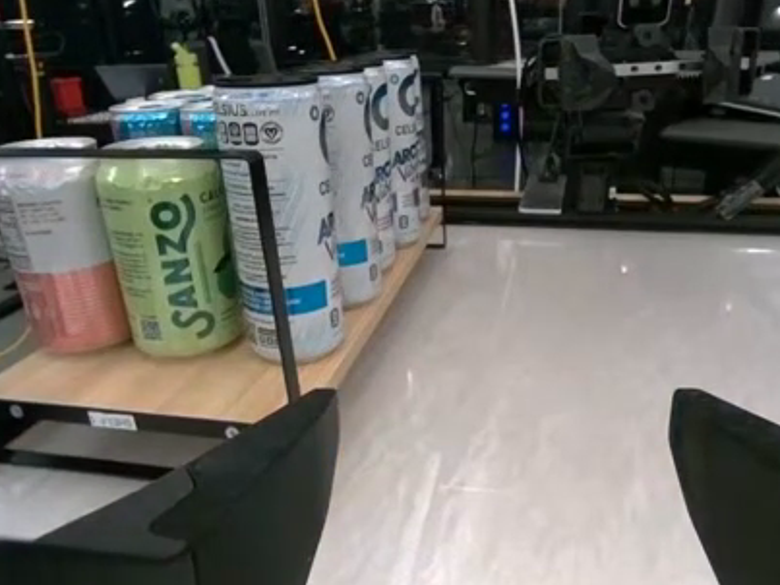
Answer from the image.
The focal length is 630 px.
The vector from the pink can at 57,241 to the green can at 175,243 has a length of 6.6 cm.
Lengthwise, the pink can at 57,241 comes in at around 11.4 cm.
